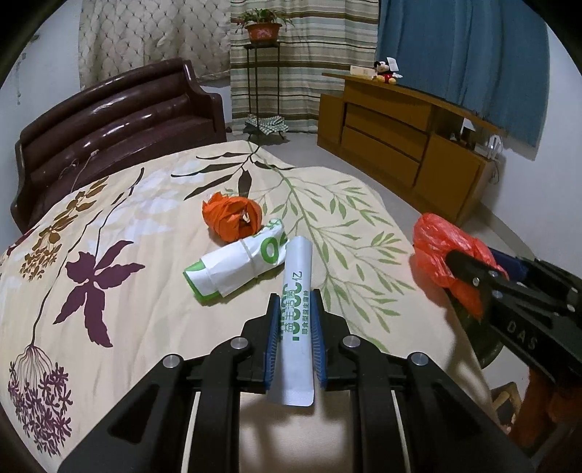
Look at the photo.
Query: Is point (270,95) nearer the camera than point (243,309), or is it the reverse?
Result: point (243,309)
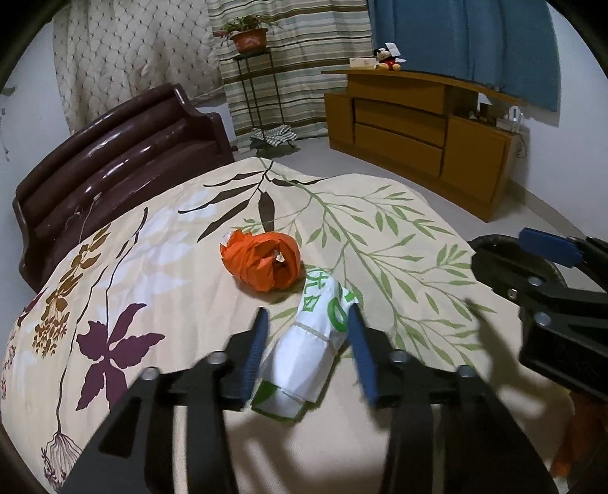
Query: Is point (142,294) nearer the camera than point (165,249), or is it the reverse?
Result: point (142,294)
